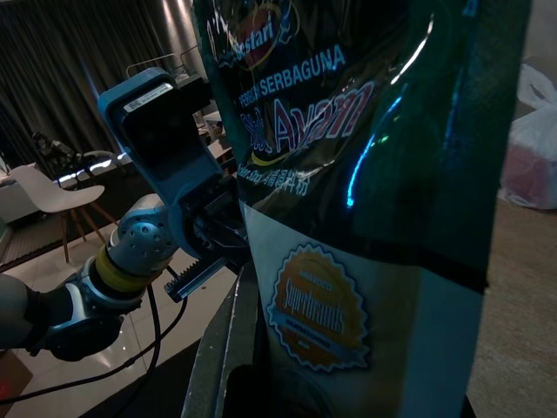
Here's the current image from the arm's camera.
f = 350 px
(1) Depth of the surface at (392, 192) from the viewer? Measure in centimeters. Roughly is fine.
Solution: It's 6cm away.
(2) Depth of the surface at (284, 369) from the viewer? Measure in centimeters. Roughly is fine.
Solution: It's 6cm away.
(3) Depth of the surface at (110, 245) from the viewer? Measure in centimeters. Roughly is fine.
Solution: It's 31cm away.
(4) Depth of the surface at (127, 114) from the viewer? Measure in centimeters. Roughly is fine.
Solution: It's 20cm away.
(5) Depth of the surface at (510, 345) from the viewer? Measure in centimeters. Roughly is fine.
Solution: It's 33cm away.
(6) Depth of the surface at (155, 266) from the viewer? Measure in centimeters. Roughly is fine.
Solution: It's 31cm away.
